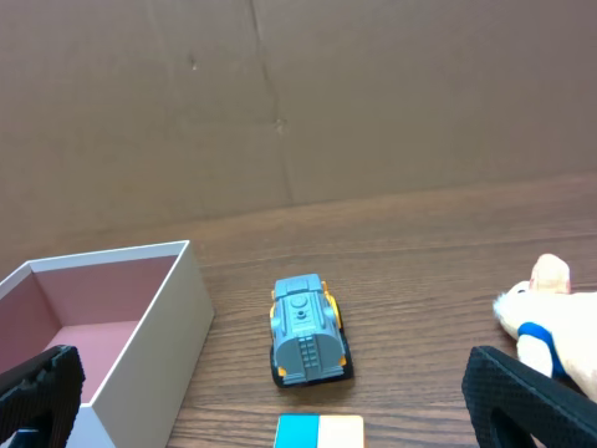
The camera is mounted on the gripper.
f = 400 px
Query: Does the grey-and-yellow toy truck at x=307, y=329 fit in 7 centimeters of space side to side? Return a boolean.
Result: true
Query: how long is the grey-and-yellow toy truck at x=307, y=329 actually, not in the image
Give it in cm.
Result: 8.4 centimeters or so.
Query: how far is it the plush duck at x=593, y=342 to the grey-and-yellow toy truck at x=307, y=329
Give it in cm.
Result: Around 17.2 centimeters.
